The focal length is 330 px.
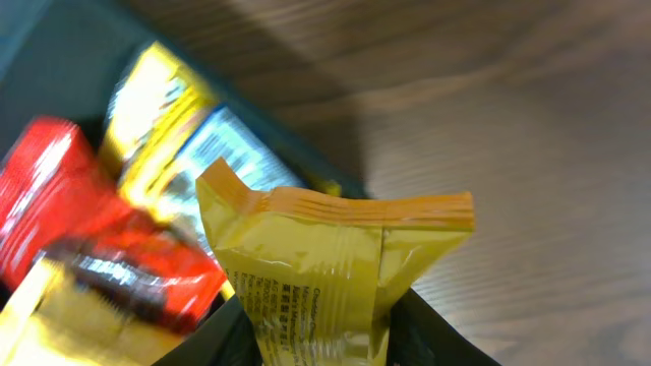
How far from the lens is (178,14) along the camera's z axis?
8.75 inches

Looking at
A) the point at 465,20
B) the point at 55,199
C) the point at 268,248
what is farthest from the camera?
the point at 465,20

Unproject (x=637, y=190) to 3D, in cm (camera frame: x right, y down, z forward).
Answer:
(21.1, 0.6, 21.9)

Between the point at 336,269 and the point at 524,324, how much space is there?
0.23 m

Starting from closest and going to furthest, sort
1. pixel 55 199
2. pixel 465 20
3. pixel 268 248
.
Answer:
pixel 268 248 → pixel 55 199 → pixel 465 20

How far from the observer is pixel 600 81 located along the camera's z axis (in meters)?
0.21

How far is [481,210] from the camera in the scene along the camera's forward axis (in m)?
0.23

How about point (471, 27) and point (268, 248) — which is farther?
point (471, 27)

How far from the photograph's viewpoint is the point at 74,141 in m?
0.20

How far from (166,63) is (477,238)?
0.769ft

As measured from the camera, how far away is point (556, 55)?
214 millimetres

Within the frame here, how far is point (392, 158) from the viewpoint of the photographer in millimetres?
225

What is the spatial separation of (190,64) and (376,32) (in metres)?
0.12

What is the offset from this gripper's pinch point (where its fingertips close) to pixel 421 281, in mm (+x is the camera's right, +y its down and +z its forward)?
(70, 35, 138)

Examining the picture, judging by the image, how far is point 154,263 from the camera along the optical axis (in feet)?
0.64

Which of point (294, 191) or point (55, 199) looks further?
point (55, 199)

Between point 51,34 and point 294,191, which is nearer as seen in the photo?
point 294,191

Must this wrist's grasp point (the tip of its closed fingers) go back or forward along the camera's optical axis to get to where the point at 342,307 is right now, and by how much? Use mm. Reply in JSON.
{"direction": "back", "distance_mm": 24}

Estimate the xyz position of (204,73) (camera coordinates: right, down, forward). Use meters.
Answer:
(-0.079, -0.073, 0.222)

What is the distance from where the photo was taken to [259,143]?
16.5 cm

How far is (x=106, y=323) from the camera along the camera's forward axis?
0.18 meters

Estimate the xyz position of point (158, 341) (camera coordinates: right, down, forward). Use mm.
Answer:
(-96, 94, 192)

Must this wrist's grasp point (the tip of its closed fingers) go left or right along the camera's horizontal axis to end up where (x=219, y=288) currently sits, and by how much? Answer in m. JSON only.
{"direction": "left", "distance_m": 0.065}

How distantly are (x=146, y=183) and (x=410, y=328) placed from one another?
17.7 centimetres

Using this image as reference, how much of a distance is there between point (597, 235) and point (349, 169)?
17.6 cm

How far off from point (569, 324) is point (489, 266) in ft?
0.23

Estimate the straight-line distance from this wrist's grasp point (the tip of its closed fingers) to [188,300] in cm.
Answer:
14.1
